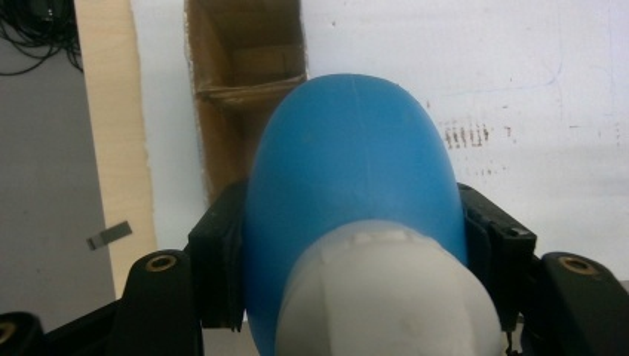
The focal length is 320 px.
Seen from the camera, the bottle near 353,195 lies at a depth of 7 centimetres.
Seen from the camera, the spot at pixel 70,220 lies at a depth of 107 centimetres.
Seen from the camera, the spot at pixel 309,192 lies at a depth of 7 centimetres.
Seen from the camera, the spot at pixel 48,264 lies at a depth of 108 centimetres.
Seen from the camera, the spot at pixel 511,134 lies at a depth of 46 centimetres.
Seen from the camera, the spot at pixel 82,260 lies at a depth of 108 centimetres.
